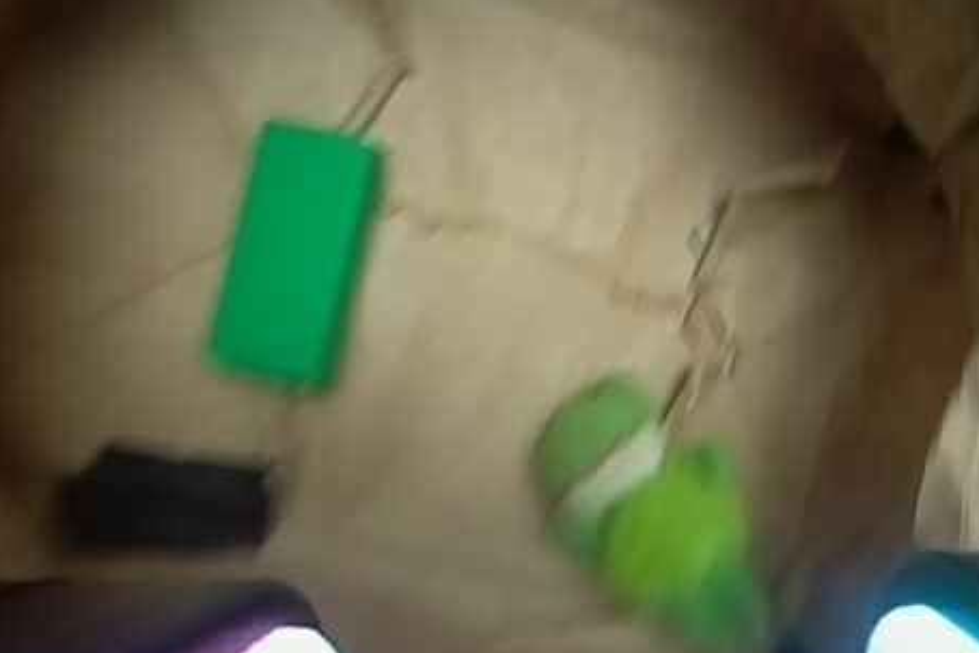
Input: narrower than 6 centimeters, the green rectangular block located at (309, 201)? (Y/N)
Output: Y
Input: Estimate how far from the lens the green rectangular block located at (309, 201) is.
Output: It's roughly 18 centimeters from the lens.
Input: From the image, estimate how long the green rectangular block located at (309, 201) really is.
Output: I'd guess 6 centimeters.
